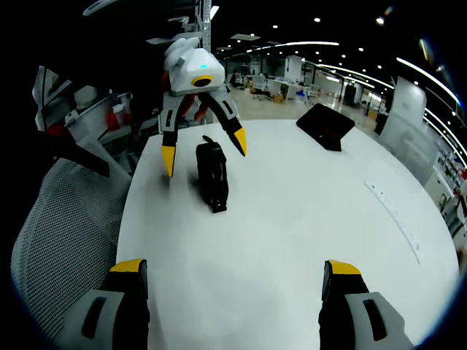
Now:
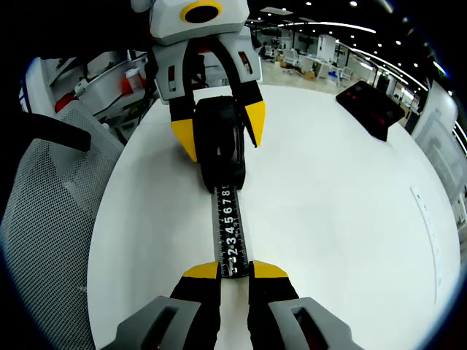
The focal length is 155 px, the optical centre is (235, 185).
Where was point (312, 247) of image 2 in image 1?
[281, 226]
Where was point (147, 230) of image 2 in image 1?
[169, 231]
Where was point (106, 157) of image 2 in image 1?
[118, 184]
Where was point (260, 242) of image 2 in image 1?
[246, 227]
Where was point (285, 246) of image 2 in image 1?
[263, 227]
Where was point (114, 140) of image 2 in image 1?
[121, 169]
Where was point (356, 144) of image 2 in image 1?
[312, 158]
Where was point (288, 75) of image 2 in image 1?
[258, 101]
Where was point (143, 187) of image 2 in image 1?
[159, 204]
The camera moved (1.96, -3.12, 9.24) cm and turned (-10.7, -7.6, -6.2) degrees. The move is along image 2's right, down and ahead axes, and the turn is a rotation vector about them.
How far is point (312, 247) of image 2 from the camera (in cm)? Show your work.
Same point in image 1: (281, 226)
Lens distortion: too large to triangulate
Depth by eye ≈ 13.1 cm
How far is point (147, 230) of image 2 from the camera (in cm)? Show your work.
Same point in image 1: (169, 231)
Lens distortion: too large to triangulate
Depth by eye ≈ 14.6 cm
